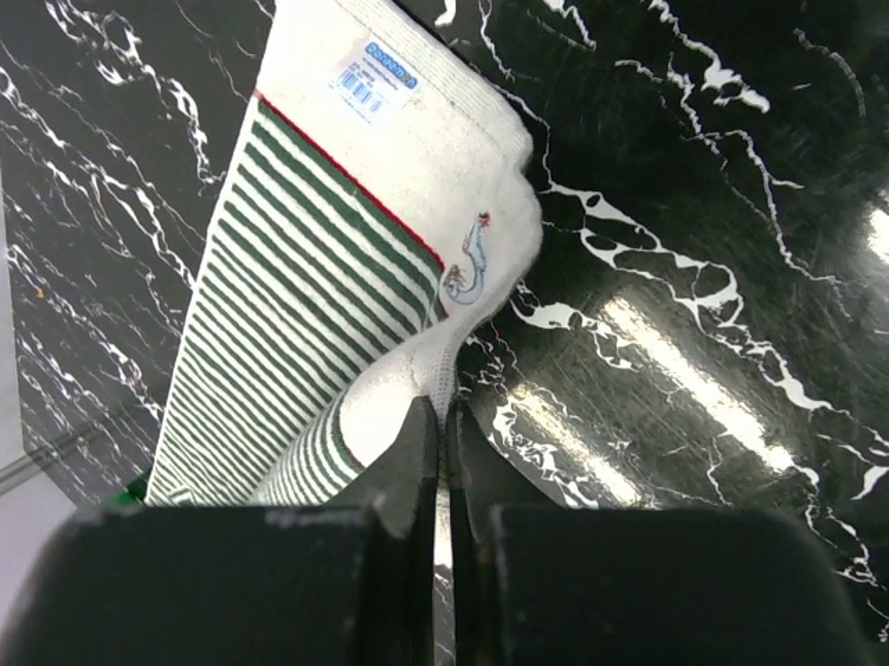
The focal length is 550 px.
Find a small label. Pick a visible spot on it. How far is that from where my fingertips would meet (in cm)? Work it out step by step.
Where the fingertips would meet: at (443, 409), depth ≈ 14.9 cm
Small label: at (375, 82), depth ≈ 26.8 cm
Forward = object depth − fingertip depth = 26.8 − 14.9 = 11.9 cm
Right of the fingertips ≈ -3.5 cm
Down from the fingertips ≈ -14.6 cm
Distance = √(forward² + right² + down²) = √(11.9² + (-3.5)² + (-14.6)²) = 19.2 cm
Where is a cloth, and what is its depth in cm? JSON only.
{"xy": [375, 225], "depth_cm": 30.8}
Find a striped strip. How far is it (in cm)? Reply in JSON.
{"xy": [316, 283], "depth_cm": 35.6}
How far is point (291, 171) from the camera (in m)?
0.33
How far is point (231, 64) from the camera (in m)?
0.31
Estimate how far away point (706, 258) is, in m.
0.23
